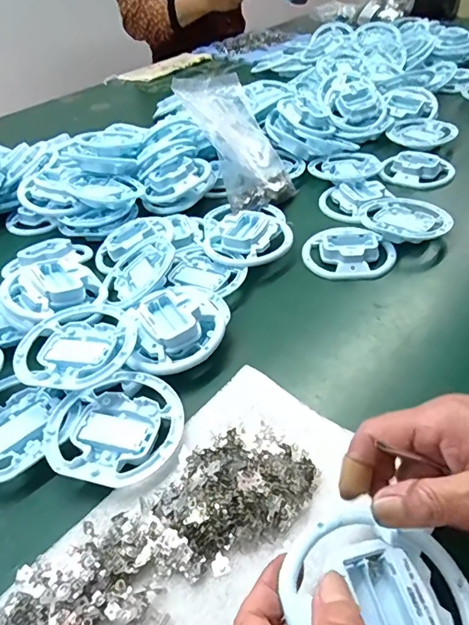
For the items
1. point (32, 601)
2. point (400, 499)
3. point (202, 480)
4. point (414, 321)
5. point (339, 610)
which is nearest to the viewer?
point (339, 610)

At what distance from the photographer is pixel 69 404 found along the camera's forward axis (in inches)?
15.09

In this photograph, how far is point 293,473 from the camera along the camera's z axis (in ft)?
1.058

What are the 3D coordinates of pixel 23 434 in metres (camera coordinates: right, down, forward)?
(-0.175, 0.101, 0.379)

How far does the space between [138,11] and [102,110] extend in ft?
1.534

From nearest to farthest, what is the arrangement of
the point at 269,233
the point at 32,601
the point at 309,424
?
the point at 32,601 < the point at 309,424 < the point at 269,233

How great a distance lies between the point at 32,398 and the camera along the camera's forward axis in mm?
410

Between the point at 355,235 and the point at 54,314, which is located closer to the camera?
the point at 54,314

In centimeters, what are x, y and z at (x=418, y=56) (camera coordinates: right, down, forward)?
(39.7, -55.5, 99.2)

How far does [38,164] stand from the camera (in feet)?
2.264

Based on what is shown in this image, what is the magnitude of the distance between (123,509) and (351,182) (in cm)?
51.4

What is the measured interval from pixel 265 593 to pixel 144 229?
0.433m

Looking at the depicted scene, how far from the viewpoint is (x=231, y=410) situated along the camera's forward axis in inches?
14.85

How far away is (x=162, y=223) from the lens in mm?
598

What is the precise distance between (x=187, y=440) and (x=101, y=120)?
92.0 cm

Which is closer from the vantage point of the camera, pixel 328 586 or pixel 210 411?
pixel 328 586

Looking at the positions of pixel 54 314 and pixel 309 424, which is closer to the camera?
pixel 309 424

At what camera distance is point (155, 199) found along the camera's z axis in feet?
2.104

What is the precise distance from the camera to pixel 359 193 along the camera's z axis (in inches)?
24.90

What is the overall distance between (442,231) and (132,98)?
0.899 metres

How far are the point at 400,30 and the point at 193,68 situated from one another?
533 mm

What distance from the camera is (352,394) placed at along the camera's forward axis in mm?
395

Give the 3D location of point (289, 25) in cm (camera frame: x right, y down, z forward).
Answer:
(18.6, -97.8, 156.3)
